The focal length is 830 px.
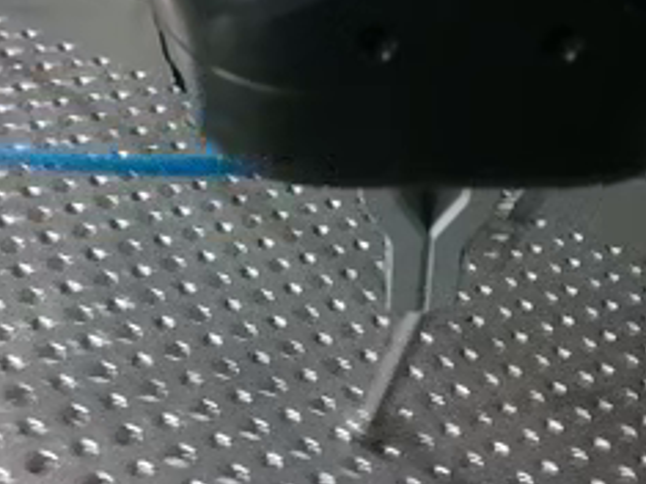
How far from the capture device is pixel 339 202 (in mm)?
402

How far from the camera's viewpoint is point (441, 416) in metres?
0.327

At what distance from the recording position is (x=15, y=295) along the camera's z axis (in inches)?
12.83

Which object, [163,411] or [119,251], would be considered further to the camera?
[119,251]

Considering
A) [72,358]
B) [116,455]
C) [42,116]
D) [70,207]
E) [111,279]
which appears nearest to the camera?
[116,455]

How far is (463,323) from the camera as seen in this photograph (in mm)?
364

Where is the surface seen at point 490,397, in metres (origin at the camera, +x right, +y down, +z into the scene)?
(0.069, 0.064, 0.339)

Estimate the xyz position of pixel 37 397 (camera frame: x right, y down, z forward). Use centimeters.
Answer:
(-10.0, 5.5, 29.8)

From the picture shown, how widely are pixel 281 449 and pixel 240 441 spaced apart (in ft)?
0.050

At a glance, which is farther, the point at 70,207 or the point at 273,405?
the point at 70,207

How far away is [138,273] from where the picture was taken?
350 mm

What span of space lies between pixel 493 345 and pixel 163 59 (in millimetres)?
231

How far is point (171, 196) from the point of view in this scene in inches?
15.01

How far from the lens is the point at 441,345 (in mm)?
352

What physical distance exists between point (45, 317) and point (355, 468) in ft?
0.428

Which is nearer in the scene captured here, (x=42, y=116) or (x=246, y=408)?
(x=246, y=408)

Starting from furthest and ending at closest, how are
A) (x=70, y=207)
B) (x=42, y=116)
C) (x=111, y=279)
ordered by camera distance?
(x=42, y=116)
(x=70, y=207)
(x=111, y=279)

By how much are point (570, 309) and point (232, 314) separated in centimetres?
15.7

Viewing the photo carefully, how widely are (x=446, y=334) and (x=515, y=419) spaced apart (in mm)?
47

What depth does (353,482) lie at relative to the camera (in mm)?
300

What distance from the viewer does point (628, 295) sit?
0.400 meters

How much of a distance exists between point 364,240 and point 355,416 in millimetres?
96

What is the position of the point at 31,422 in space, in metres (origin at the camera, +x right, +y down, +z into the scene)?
(-0.100, 0.062, 0.292)
